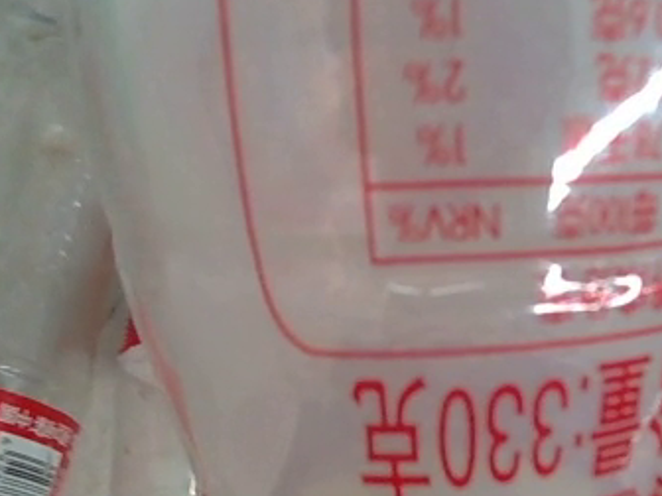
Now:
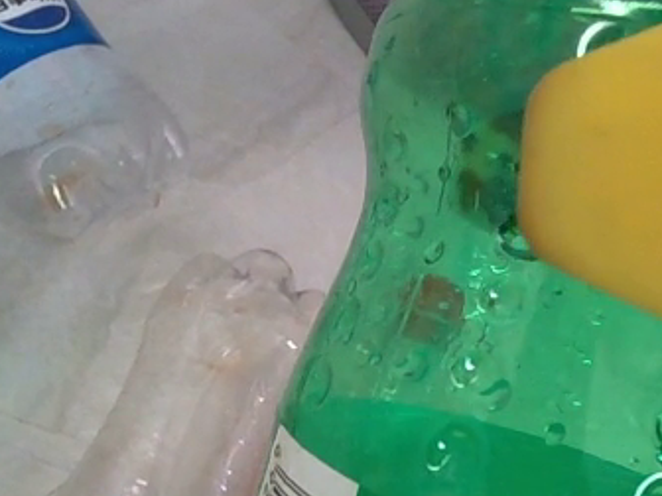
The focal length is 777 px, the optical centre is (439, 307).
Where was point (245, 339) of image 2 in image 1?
[76, 114]
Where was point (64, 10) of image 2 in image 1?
out of view
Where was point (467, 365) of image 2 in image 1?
out of view
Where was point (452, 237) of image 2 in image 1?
out of view
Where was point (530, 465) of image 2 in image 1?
out of view
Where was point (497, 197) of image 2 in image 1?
out of view
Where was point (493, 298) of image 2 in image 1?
out of view
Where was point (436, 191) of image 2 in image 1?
out of view
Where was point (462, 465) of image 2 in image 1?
out of view
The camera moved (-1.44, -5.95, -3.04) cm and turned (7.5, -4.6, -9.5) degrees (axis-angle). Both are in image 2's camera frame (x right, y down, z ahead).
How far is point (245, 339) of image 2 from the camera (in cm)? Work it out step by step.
Same point in image 1: (76, 114)
Lens distortion: small
Without the rotation = (76, 114) rotated by (-7.5, 4.6, 9.5) degrees = (184, 175)
Parallax in y = 175 - 339 = -164 px
Pixels from centre = 175 - 307 = -132 px
Depth = (focal length * move down - pixels from centre * move ahead) / parallax = (777 * (-5.95) - (-132) * (-3.04)) / (-164) = (-4623.15 - 401.28) / (-164) = -5024.43 / (-164) = 30.6 cm
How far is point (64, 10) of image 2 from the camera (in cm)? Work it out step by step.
Same point in image 1: out of view, so can't triangulate
Depth by eye ≈ 24.6 cm
